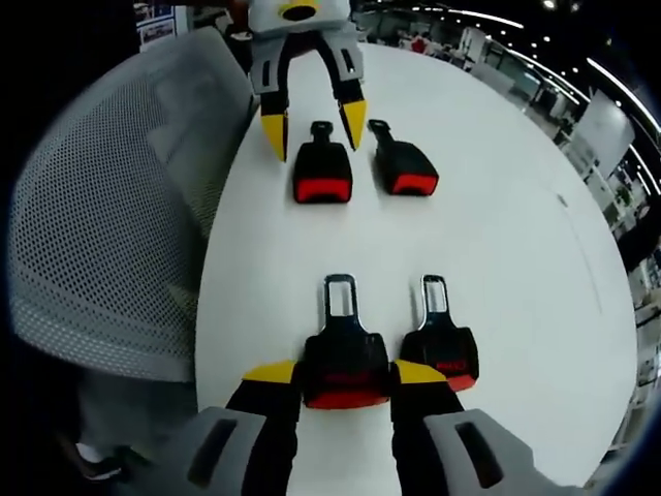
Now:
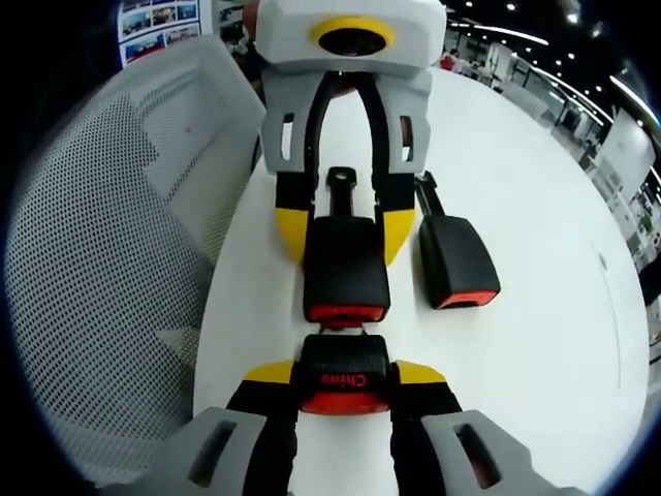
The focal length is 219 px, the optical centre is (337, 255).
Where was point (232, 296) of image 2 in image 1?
[239, 199]
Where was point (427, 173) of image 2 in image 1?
[382, 122]
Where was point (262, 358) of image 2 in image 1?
[263, 234]
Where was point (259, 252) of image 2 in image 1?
[259, 171]
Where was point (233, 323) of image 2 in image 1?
[240, 216]
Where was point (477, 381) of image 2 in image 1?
[439, 252]
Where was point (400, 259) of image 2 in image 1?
[363, 170]
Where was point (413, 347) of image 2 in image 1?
[379, 221]
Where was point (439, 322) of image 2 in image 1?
[397, 207]
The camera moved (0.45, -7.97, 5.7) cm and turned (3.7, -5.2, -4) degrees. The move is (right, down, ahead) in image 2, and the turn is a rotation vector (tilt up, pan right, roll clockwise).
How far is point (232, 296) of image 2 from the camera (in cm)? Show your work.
In image 1: (239, 199)
Lens distortion: too large to triangulate
Depth ≈ 15.2 cm
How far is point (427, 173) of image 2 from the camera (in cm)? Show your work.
In image 1: (382, 122)
Lens distortion: too large to triangulate
Depth ≈ 22.5 cm
